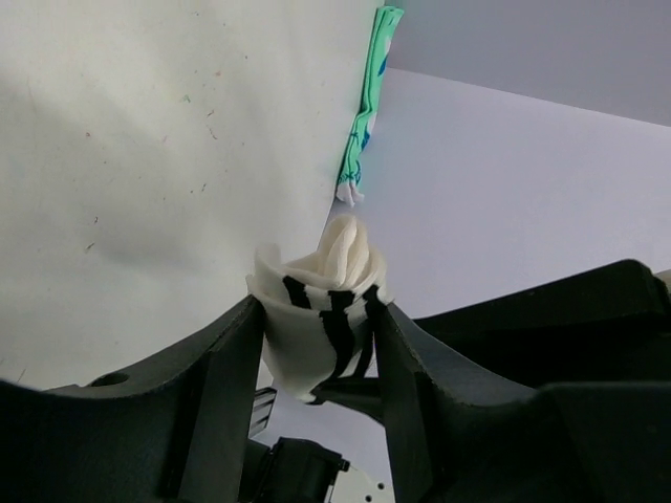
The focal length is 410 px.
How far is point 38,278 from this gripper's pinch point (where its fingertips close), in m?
0.132

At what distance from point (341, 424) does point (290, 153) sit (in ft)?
1.644

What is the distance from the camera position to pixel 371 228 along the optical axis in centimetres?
81.1

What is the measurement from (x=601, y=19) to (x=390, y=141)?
39.4 centimetres

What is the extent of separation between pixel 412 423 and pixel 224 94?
0.906ft

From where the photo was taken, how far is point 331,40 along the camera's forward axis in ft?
1.630

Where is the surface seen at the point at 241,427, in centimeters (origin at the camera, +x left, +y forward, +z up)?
(2.6, 11.5, -4.9)

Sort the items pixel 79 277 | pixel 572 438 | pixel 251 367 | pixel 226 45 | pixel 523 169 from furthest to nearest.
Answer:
pixel 523 169, pixel 226 45, pixel 79 277, pixel 251 367, pixel 572 438

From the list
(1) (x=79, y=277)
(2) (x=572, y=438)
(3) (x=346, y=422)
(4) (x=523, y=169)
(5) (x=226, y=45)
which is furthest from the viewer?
(4) (x=523, y=169)

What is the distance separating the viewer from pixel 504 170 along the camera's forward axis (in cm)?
81.0

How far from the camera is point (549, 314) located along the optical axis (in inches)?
5.84

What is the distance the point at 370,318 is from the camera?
0.143m

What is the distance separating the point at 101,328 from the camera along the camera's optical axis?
0.234 m

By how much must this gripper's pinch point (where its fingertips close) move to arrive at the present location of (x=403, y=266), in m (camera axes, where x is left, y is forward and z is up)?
(-0.138, 0.637, -0.006)

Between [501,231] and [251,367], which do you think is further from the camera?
[501,231]

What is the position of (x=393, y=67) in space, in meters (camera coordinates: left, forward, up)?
(-0.130, 0.888, 0.406)

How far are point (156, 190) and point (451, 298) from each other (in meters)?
0.621

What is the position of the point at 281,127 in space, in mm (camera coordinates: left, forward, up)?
(53, 416, 129)

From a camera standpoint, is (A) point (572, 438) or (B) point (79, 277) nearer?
(A) point (572, 438)

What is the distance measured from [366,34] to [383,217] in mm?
326

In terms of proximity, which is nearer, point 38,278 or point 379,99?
point 38,278

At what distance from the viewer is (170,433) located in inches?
2.64

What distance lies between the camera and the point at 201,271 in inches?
13.27

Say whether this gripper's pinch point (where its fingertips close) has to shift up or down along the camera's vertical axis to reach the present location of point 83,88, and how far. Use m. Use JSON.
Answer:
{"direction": "up", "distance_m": 0.090}

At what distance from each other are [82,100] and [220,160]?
138mm

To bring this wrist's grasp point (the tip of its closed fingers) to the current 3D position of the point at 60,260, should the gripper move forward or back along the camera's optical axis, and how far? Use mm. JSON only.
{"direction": "forward", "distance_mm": 42}

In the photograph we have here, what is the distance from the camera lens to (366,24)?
2.093ft
